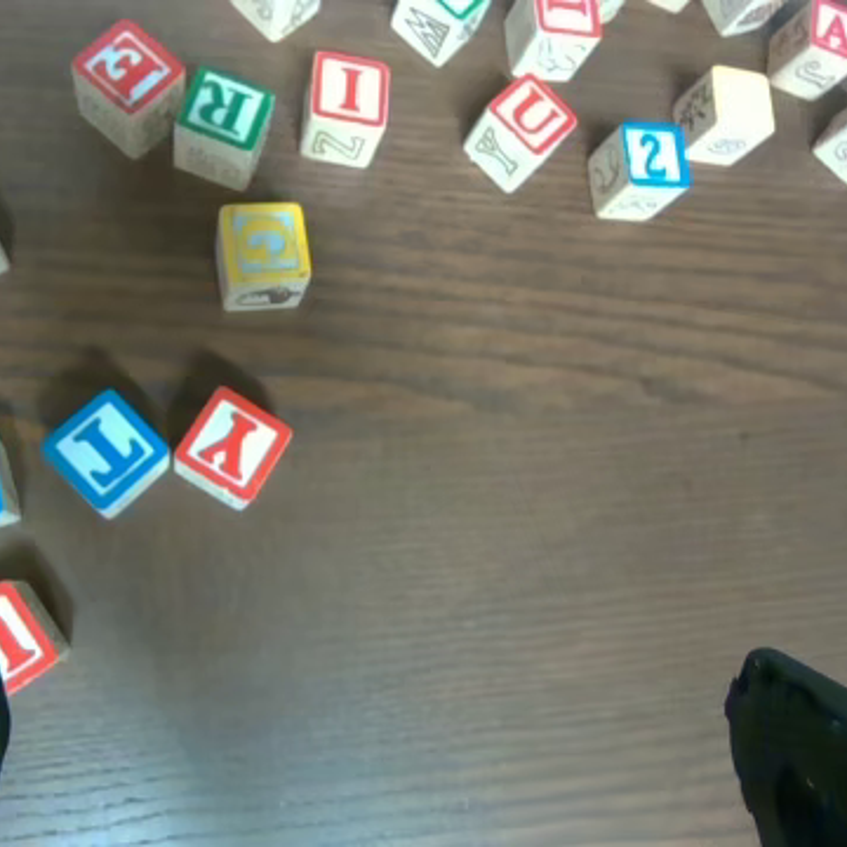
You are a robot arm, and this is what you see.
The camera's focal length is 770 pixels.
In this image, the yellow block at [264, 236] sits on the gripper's left.
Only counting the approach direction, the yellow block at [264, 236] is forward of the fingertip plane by 206 millimetres.
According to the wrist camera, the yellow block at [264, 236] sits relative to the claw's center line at 12 millimetres up.
